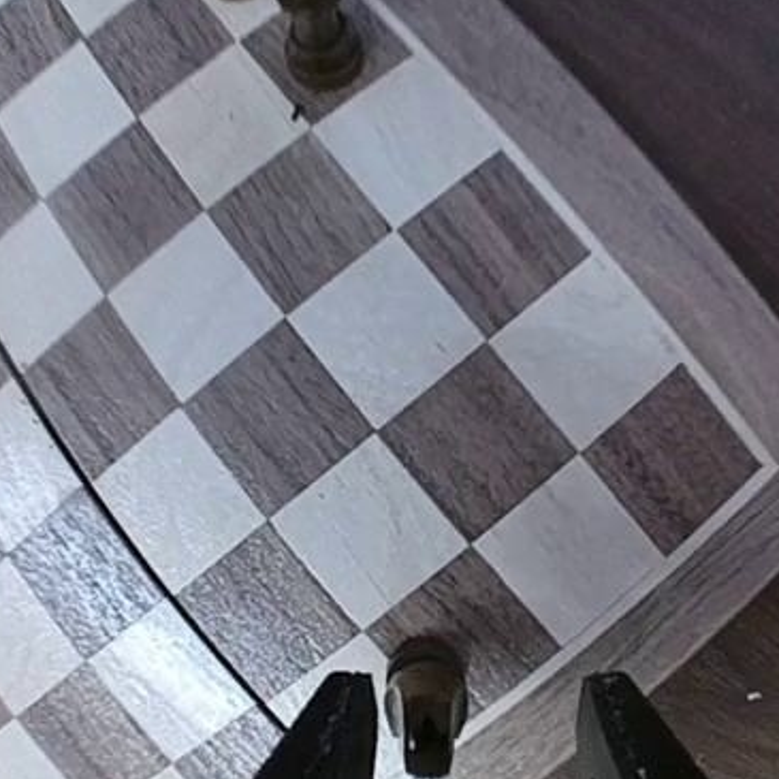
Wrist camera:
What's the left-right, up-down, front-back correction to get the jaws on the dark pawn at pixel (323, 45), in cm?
left: 3.2 centimetres, up: 8.3 centimetres and forward: 9.1 centimetres
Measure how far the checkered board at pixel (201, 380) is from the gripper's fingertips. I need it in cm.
9.0 centimetres
